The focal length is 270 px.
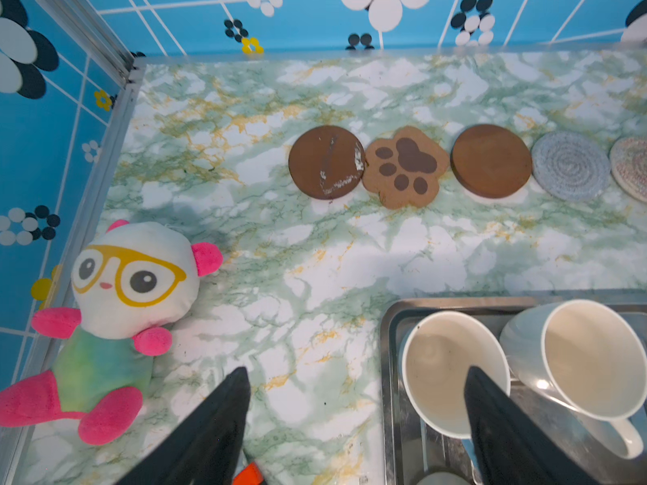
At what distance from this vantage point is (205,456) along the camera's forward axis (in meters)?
0.079

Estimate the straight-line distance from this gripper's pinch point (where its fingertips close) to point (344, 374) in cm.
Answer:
24.4

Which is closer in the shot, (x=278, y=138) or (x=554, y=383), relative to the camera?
(x=554, y=383)

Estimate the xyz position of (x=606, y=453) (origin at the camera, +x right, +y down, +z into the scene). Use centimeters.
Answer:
(29.1, 20.5, 26.1)

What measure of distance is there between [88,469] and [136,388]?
0.106m

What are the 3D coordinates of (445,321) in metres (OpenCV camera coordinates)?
(0.113, 0.068, 0.243)

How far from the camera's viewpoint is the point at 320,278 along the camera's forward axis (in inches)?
14.10

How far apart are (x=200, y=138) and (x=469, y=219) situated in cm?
42.2

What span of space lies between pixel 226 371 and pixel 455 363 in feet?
0.856

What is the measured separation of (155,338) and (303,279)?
0.545ft

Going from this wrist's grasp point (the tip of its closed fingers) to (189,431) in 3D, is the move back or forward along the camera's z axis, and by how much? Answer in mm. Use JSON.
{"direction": "back", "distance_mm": 25}

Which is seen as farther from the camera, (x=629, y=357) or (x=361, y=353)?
(x=361, y=353)

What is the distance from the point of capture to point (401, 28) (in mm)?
444

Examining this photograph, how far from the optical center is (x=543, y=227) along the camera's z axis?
0.333 metres

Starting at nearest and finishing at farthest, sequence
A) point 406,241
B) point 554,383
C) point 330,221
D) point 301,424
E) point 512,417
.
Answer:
point 512,417
point 554,383
point 301,424
point 406,241
point 330,221

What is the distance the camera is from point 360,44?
477mm

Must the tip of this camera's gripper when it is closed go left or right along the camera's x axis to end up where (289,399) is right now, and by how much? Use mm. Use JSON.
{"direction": "left", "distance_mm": 46}

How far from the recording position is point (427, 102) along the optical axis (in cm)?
41.0

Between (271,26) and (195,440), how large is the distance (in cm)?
55.9

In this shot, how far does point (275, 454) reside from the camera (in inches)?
12.18

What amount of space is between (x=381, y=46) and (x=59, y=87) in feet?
1.696

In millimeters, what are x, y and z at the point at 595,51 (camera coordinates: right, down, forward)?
(461, -304, 399)

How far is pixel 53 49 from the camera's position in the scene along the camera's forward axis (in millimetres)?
431

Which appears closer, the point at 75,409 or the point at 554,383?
the point at 554,383

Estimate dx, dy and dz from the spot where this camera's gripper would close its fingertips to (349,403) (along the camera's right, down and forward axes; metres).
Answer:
(0.021, 0.122, 0.215)

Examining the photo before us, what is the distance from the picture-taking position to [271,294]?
0.362 metres

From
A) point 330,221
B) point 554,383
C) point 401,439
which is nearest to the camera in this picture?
point 554,383
